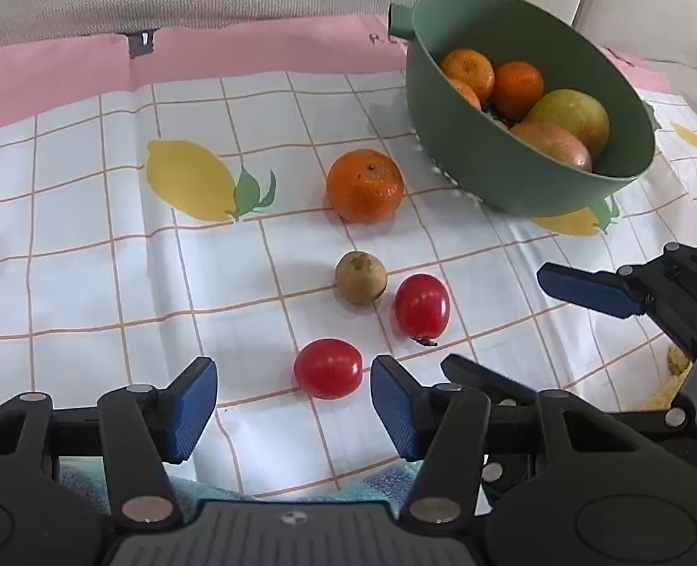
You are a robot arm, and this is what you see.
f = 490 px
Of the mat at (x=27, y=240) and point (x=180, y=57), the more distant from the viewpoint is point (x=180, y=57).
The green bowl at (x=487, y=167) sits 275 mm from the camera.
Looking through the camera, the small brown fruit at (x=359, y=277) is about 253 mm away.
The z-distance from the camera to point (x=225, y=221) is 270 mm.
